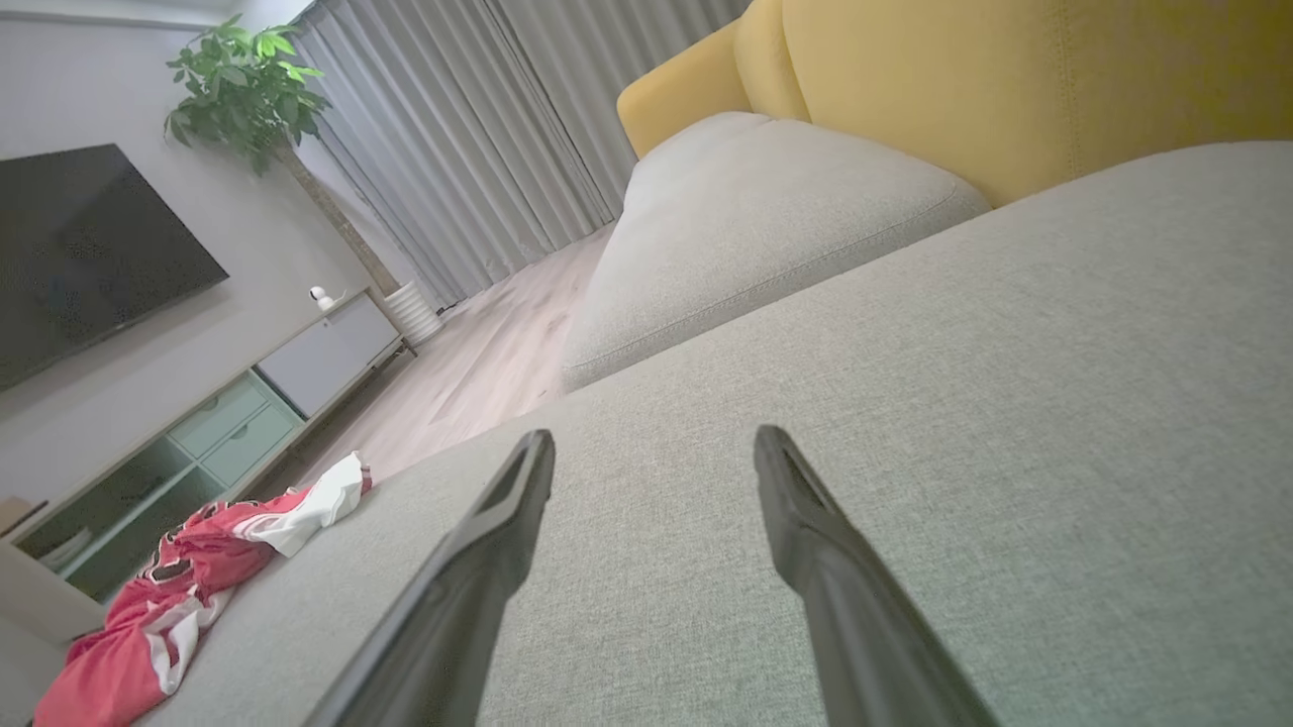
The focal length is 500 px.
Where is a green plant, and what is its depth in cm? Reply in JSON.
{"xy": [249, 109], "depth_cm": 255.4}
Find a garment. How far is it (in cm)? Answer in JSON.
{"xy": [127, 662], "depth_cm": 36.8}
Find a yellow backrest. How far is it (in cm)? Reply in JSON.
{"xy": [1025, 92], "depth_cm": 45.7}
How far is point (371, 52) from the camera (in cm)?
315.1
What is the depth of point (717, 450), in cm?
27.0
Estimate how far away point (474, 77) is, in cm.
321.1
